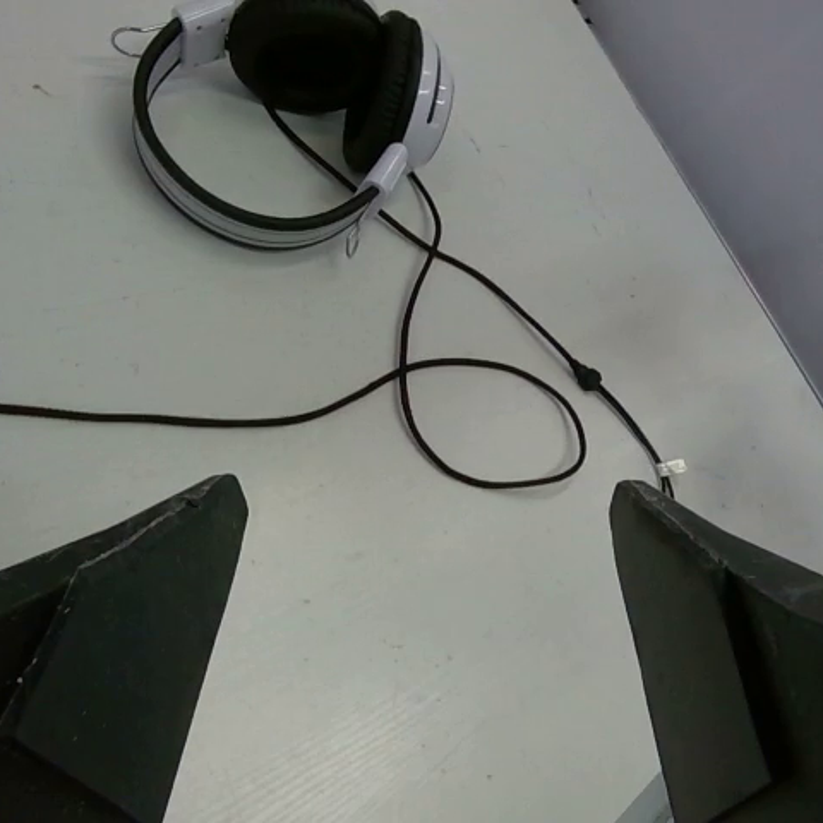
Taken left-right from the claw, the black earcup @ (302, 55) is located 3.6 inches left.
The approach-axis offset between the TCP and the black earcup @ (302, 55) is 14.5 inches.
